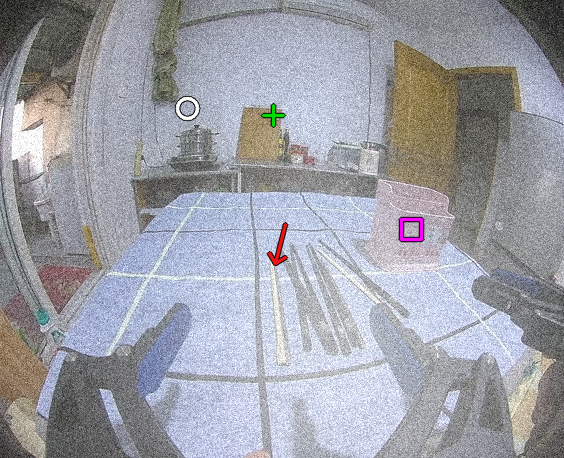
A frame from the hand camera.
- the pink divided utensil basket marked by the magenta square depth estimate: 30.8 cm
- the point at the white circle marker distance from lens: 142.2 cm
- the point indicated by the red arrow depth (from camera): 34.5 cm
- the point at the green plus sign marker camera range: 151.2 cm
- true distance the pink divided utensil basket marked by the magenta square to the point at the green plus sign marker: 157.6 cm
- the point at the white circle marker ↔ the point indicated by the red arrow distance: 173.3 cm
